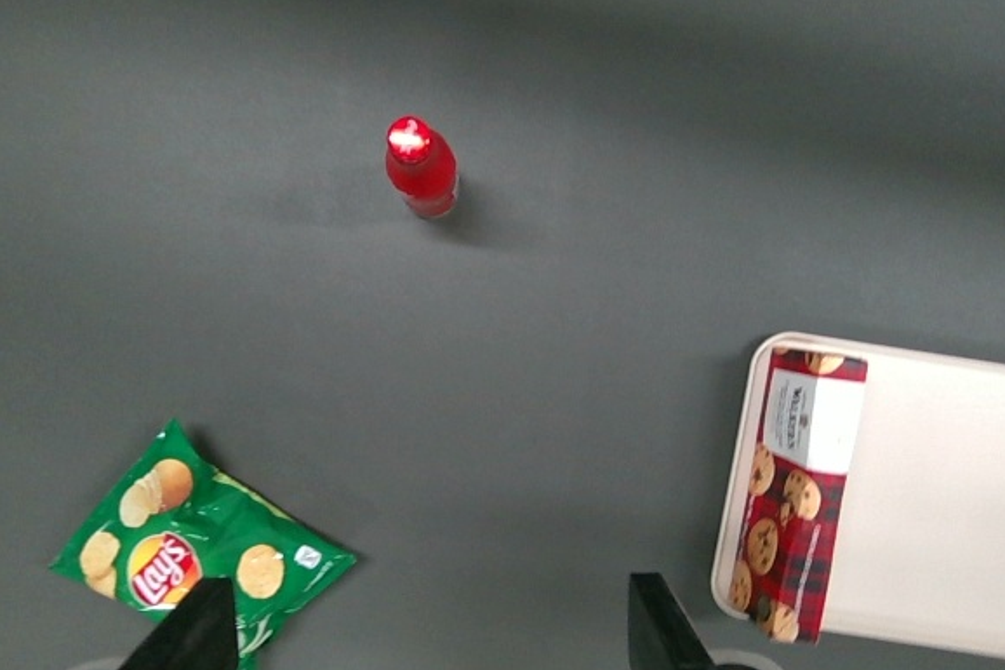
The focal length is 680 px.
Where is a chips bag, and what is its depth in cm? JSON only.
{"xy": [176, 524], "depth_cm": 55.3}
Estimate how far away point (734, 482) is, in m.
0.616
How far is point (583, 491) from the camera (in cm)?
62.1
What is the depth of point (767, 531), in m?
0.568
